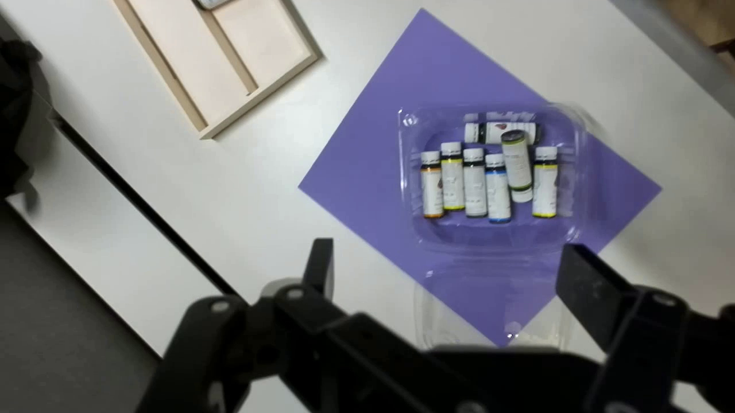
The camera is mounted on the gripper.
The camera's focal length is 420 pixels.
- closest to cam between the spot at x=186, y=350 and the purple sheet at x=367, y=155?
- The spot at x=186, y=350
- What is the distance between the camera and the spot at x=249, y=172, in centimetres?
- 55.1 centimetres
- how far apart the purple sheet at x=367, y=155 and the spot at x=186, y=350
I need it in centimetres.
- 43.3 centimetres
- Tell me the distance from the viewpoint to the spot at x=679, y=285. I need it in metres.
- 0.468 metres
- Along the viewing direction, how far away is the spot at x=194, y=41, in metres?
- 0.531 metres
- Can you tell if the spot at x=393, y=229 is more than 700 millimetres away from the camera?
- No
